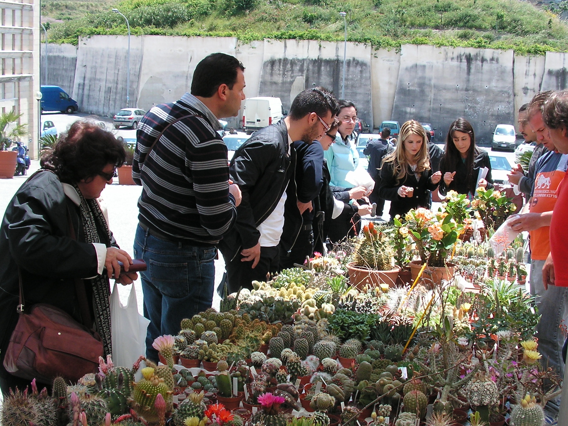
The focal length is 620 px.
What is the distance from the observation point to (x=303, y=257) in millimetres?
4607

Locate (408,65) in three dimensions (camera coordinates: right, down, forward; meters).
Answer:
(8.35, -9.90, 41.57)

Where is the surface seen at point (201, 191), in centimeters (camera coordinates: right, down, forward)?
(-38, -10, 291)

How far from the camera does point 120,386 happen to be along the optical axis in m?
2.26

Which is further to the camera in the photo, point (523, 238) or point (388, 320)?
point (523, 238)

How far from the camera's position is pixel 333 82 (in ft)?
136

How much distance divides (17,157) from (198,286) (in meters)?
15.0

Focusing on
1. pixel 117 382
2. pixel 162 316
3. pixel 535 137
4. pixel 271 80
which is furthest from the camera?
pixel 271 80

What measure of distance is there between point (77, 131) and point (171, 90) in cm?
4414

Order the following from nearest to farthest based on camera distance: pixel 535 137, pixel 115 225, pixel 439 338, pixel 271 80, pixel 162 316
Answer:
1. pixel 439 338
2. pixel 162 316
3. pixel 535 137
4. pixel 115 225
5. pixel 271 80

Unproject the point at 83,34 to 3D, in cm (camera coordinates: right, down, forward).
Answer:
(-1552, -1383, 4882)

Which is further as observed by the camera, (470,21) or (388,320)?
(470,21)

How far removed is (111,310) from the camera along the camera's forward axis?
2.62m

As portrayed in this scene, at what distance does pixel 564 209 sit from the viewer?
107 inches

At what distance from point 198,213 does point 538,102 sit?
244cm

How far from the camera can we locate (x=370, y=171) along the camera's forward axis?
23.0 ft

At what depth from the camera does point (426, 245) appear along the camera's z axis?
4165 millimetres

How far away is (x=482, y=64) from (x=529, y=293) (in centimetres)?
3987

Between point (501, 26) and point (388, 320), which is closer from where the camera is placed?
point (388, 320)

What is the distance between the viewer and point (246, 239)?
3.67 meters

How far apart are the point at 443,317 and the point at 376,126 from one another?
4125cm

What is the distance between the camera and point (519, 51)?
39954 mm

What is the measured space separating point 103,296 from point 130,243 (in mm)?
5994
